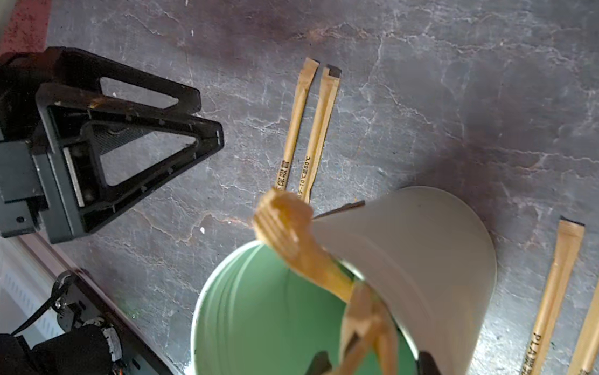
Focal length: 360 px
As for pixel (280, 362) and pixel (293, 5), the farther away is pixel (293, 5).
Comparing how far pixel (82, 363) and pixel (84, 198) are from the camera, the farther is pixel (82, 363).
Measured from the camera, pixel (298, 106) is 31 centimetres away.
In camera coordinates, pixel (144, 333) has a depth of 47 centimetres.
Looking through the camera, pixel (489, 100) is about 22 centimetres away.
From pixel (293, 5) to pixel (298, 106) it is 8 centimetres.
